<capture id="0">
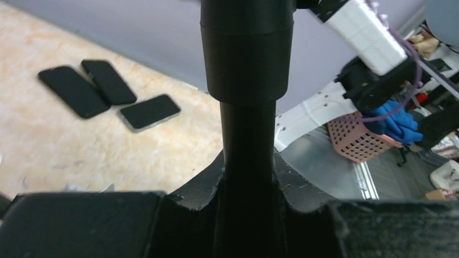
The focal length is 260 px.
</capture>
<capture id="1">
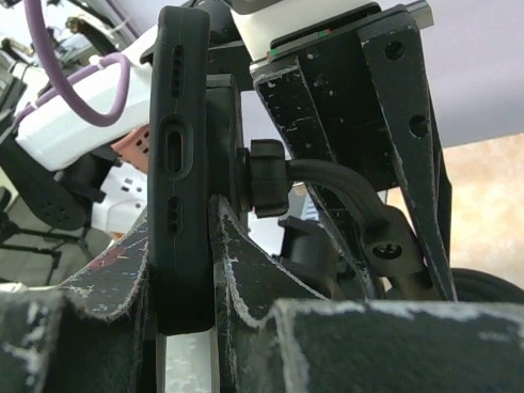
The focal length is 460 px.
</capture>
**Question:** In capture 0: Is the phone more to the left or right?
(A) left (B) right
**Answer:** (A) left

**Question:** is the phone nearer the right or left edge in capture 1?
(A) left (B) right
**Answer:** (A) left

